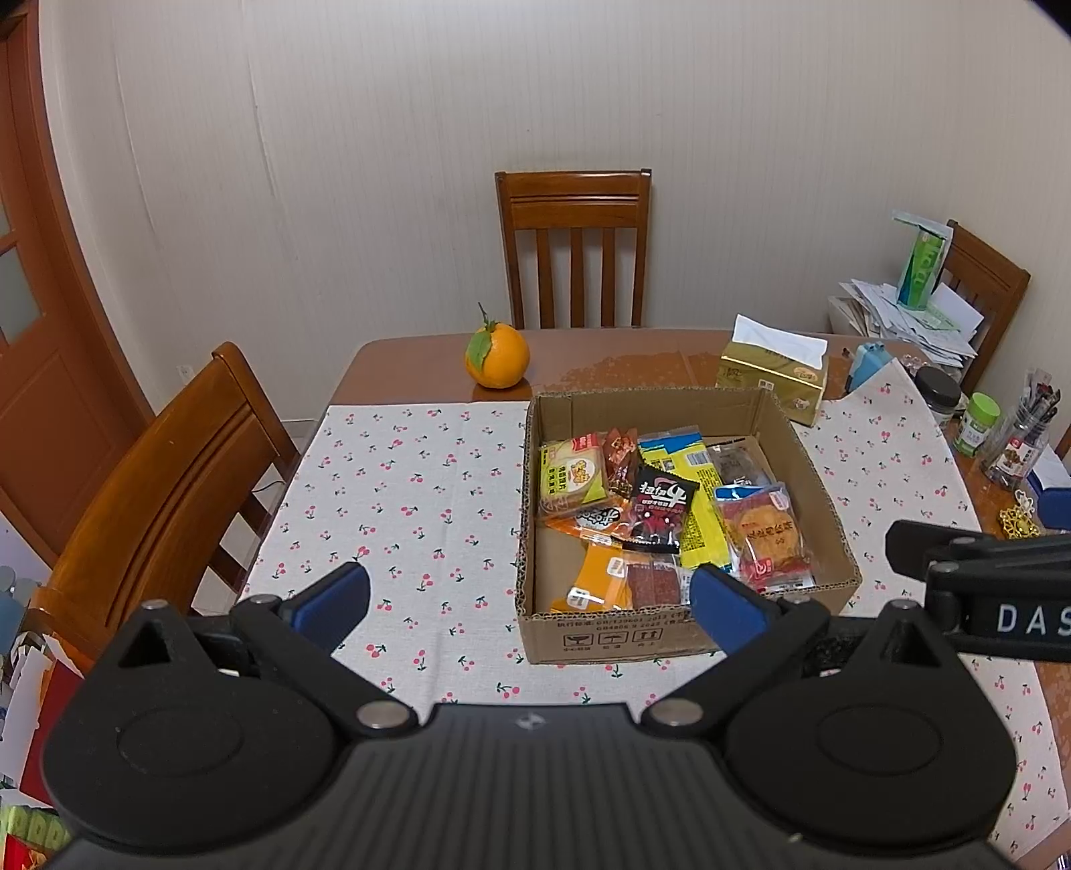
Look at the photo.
**If a robot that mixes up left and right were told to grab the one on the right in this view, which of the orange at (497, 356) or the yellow packet at (696, 515) would it grab?**
The orange

**In OpenGL-style texture coordinates with v = 0 at the bottom of the image, which has the smaller v, the yellow packet at (696, 515) or the orange at (497, 356)?**
The yellow packet

**If someone pokes the left side of the orange at (497, 356) from the camera's perspective, does it slide farther or closer with respect to the black packet at (660, 502)?**
Closer

